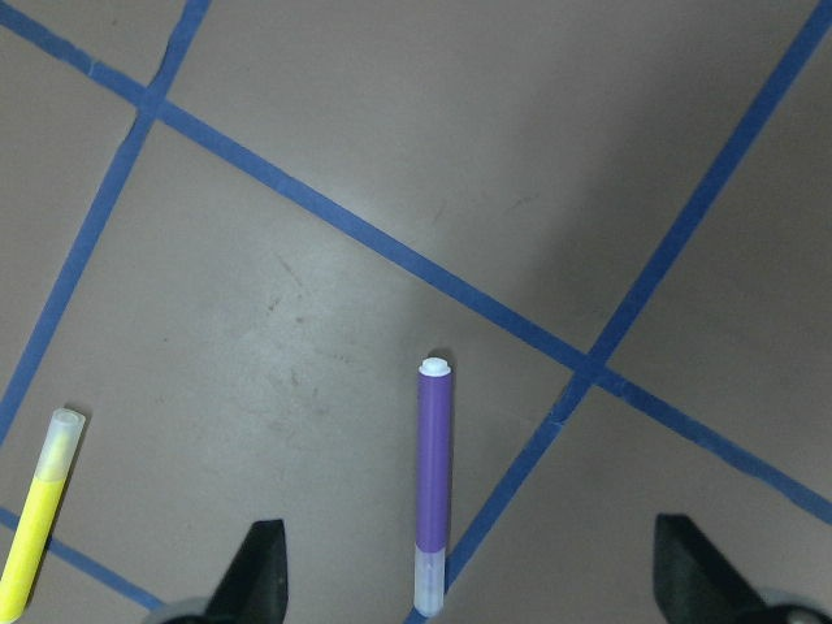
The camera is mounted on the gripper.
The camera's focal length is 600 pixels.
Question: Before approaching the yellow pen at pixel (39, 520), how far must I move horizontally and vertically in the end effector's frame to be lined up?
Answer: 21.6 cm left, then 7.0 cm down

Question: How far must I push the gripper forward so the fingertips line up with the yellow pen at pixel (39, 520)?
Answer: 15.0 cm

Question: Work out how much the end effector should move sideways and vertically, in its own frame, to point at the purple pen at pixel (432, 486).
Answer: 0.7 cm left, then 4.4 cm down

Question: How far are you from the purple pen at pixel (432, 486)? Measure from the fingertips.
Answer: 14.2 cm

